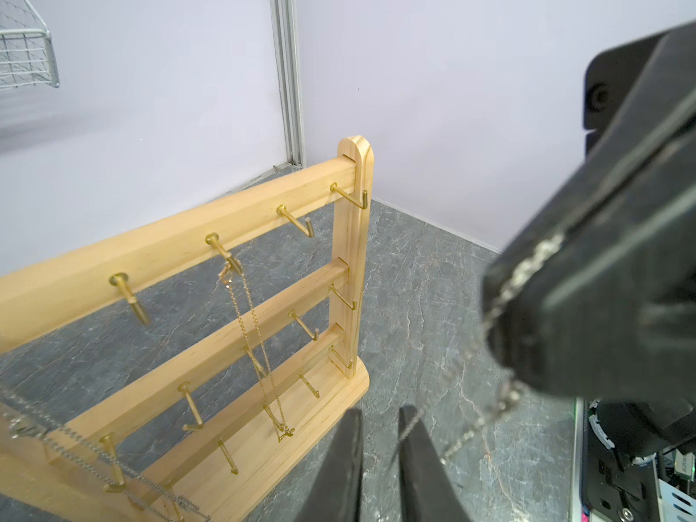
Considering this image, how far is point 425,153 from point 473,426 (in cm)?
49.5

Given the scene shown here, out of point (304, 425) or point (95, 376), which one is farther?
point (95, 376)

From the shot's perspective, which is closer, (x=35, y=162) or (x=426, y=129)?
(x=35, y=162)

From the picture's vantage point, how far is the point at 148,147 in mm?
552

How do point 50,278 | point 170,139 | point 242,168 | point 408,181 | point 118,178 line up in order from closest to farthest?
point 50,278 < point 118,178 < point 170,139 < point 408,181 < point 242,168

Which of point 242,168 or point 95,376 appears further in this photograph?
point 242,168

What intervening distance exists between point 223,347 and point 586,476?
15.38 inches

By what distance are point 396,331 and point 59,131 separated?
554 millimetres

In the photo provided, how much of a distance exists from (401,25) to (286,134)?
379mm

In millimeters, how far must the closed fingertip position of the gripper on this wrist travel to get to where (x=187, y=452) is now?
222

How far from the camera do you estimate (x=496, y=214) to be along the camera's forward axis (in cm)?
60.0

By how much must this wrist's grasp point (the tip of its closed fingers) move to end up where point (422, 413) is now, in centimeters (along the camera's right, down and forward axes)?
(8.3, 12.5, 25.7)

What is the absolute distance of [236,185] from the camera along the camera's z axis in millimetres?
728

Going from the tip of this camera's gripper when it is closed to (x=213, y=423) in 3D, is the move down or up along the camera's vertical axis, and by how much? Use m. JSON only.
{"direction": "down", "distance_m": 0.079}

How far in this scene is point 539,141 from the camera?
49.0cm

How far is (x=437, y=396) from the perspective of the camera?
0.37 metres

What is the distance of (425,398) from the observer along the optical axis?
36.6 cm

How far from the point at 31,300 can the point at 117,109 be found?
50.1cm

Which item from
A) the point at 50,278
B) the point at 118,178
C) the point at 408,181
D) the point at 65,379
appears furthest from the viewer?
the point at 408,181

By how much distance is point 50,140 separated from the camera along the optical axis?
0.45 m

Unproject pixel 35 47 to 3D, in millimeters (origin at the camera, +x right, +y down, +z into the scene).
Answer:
(-281, -181, 292)

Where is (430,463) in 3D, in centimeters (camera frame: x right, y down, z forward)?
(2.0, 4.5, 6.9)

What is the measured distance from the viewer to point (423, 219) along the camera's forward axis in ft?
2.30

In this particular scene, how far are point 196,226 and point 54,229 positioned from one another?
1.630 feet

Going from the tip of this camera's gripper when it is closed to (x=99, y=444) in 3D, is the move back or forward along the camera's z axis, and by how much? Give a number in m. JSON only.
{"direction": "forward", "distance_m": 0.084}

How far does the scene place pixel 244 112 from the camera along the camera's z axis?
2.220 feet

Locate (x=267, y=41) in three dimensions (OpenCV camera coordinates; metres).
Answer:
(-0.171, -0.450, 0.655)
